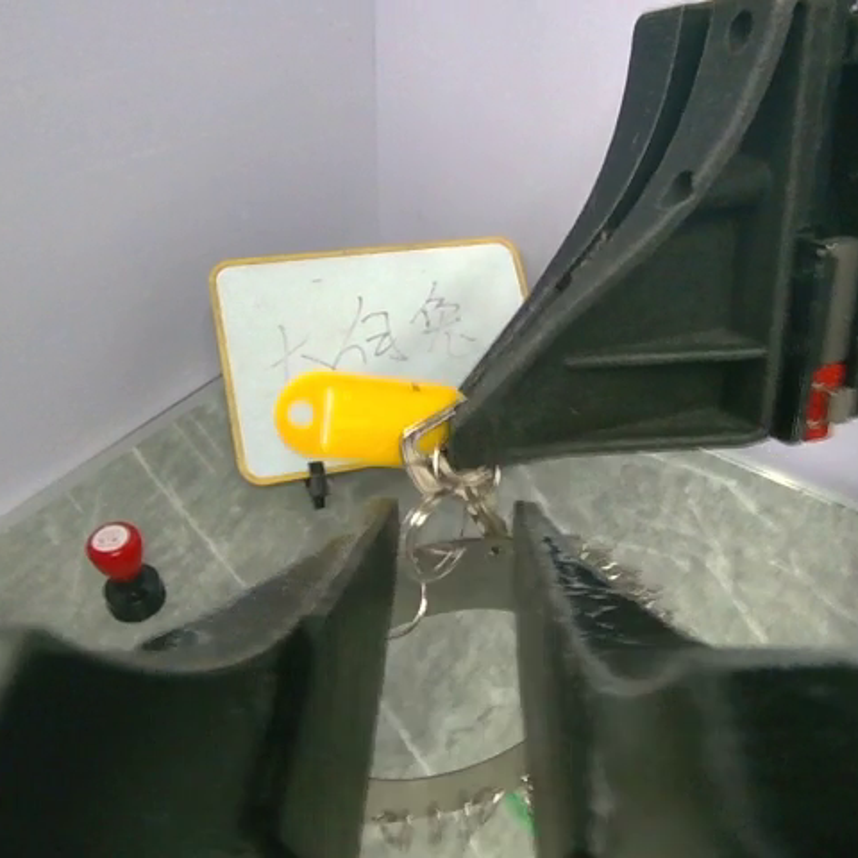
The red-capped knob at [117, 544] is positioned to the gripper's left.
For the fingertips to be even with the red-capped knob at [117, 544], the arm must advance 17 centimeters.
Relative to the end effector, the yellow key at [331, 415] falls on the left.
